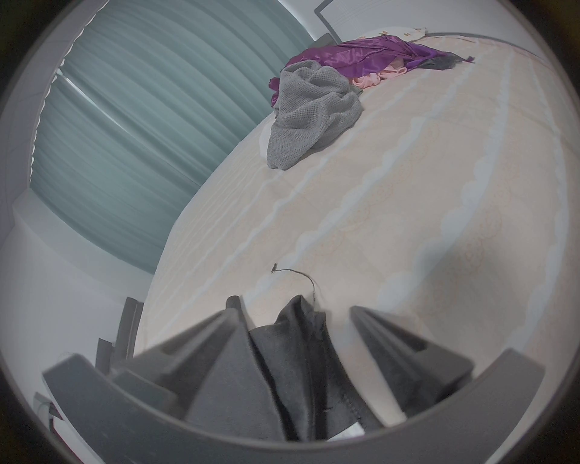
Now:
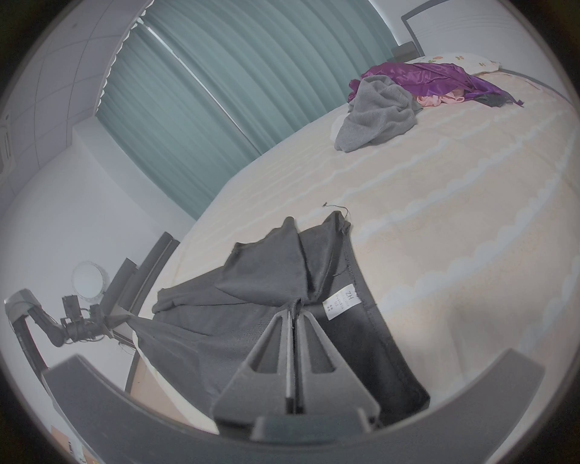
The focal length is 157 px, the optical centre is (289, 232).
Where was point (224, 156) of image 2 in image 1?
[162, 198]
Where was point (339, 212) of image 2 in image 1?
[300, 297]
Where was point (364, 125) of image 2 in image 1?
[298, 128]
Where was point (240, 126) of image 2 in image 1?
[170, 162]
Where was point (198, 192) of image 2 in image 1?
[147, 244]
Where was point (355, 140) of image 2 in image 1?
[292, 151]
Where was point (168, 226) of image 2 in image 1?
[128, 291]
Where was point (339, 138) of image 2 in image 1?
[271, 153]
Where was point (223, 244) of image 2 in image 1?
[174, 328]
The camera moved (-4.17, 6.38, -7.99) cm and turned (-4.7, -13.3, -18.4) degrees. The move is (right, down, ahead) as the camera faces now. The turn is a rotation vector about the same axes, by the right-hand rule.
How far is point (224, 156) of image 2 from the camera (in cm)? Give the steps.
In image 1: (162, 198)
Lens distortion: too large to triangulate
Depth by eye ~ 158.7 cm
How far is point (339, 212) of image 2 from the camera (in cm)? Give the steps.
In image 1: (300, 297)
Lens distortion: small
With the camera's turn undone = (300, 297) rotated by (4.7, 13.3, 18.4) degrees = (317, 290)
Shift in y = 290 - 212 = 78 px
Pixels from centre = 290 - 232 = 58 px
Depth = (focal length * move down - pixels from centre * move ahead) / shift = (157 * 6.38 - 58 * (-7.99)) / 78 = (1001.66 - (-463.42)) / 78 = 1465.08 / 78 = 18.8 cm
